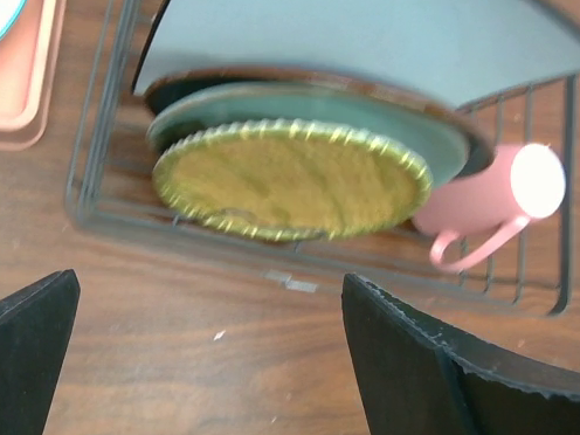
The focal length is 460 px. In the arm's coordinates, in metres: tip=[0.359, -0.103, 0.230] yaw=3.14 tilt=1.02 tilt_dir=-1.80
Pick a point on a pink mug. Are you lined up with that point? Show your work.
Pink mug: at (520, 190)
Going straight down, the gripper lands at: (120, 274)
Error right in the picture ≈ 0.282 m
Error up in the picture ≈ 0.063 m
Picture right, in the arm's axes = (cos(yaw), sin(yaw)) = (cos(3.14), sin(3.14)) = (-1.000, 0.002)
Picture up, in the arm's axes = (-sin(yaw), cos(yaw)) = (-0.002, -1.000)
Move = error right * picture right + error up * picture up = 0.282 * (-1.000, 0.002) + 0.063 * (-0.002, -1.000) = (-0.282, -0.062) m
New position = tip + move = (0.359, -0.103) + (-0.282, -0.062) = (0.077, -0.165) m
Distance to move = sqrt((-0.282)^2 + (-0.062)^2) = 0.289 m
Lined up (within 0.02 m)? 0.289 >= 0.02, so no
